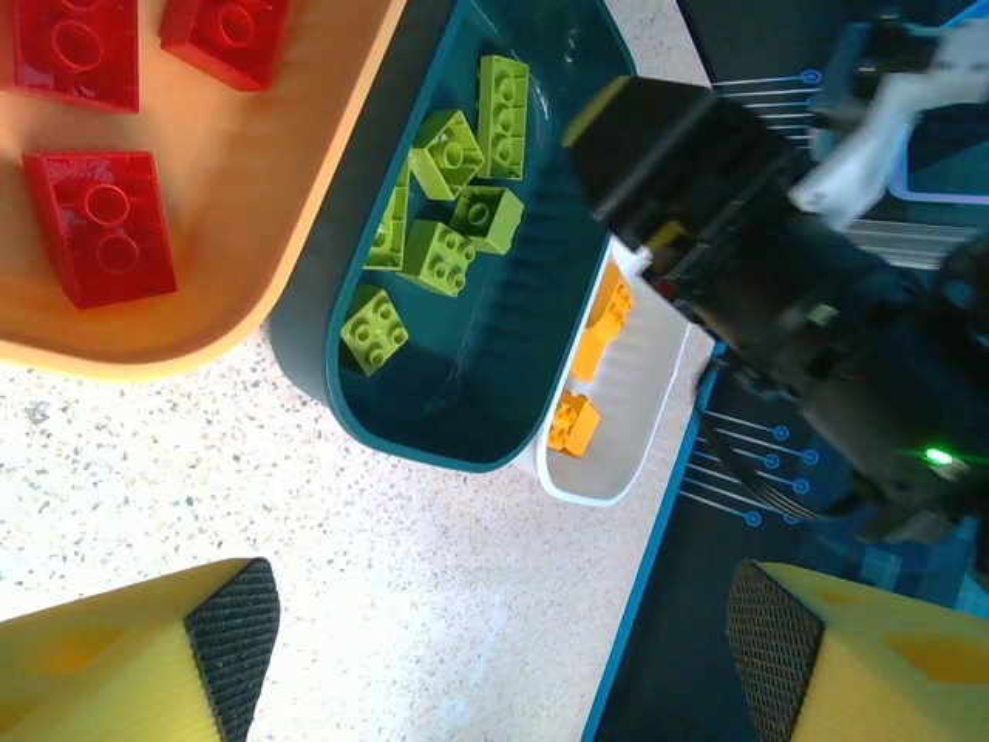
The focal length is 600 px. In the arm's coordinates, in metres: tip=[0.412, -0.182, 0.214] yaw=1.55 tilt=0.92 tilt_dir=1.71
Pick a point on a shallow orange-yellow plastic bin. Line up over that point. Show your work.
Shallow orange-yellow plastic bin: pixel (244, 161)
Spot straight below the gripper: (134, 392)
Offset right in the picture ≈ 0.069 m
Offset up in the picture ≈ 0.061 m
Picture right, in the arm's axes = (cos(yaw), sin(yaw)) = (cos(1.55), sin(1.55)) = (0.021, 1.000)
Picture up, in the arm's axes = (-sin(yaw), cos(yaw)) = (-1.000, 0.021)
Move = offset right · picture right + offset up · picture up = 0.069 · (0.021, 1.000) + 0.061 · (-1.000, 0.021) = (-0.060, 0.070) m
Target = tip + move = (0.412, -0.182) + (-0.060, 0.070) = (0.352, -0.112) m
Distance to move = √((-0.060)² + 0.070²) = 0.092 m
Lined up already (within 0.02 m)? 0.092 ≥ 0.02, so no
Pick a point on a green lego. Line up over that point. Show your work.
Green lego: pixel (448, 158)
Spot straight below the gripper: (134, 392)
Offset right in the picture ≈ 0.181 m
Offset up in the picture ≈ 0.062 m
Picture right, in the arm's axes = (cos(yaw), sin(yaw)) = (cos(1.55), sin(1.55)) = (0.021, 1.000)
Picture up, in the arm's axes = (-sin(yaw), cos(yaw)) = (-1.000, 0.021)
Move = offset right · picture right + offset up · picture up = 0.181 · (0.021, 1.000) + 0.062 · (-1.000, 0.021) = (-0.058, 0.182) m
Target = tip + move = (0.412, -0.182) + (-0.058, 0.182) = (0.354, 0.000) m
Distance to move = √((-0.058)² + 0.182²) = 0.191 m
Lined up already (within 0.02 m)? 0.191 ≥ 0.02, so no
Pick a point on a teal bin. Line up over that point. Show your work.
Teal bin: pixel (461, 398)
Spot straight below the gripper: (134, 392)
Offset right in the picture ≈ 0.176 m
Offset up in the picture ≈ -0.067 m
Picture right, in the arm's axes = (cos(yaw), sin(yaw)) = (cos(1.55), sin(1.55)) = (0.021, 1.000)
Picture up, in the arm's axes = (-sin(yaw), cos(yaw)) = (-1.000, 0.021)
Move = offset right · picture right + offset up · picture up = 0.176 · (0.021, 1.000) + (-0.067) · (-1.000, 0.021) = (0.071, 0.175) m
Target = tip + move = (0.412, -0.182) + (0.071, 0.175) = (0.483, -0.007) m
Distance to move = √(0.071² + 0.175²) = 0.189 m
Lined up already (within 0.02 m)? 0.189 ≥ 0.02, so no
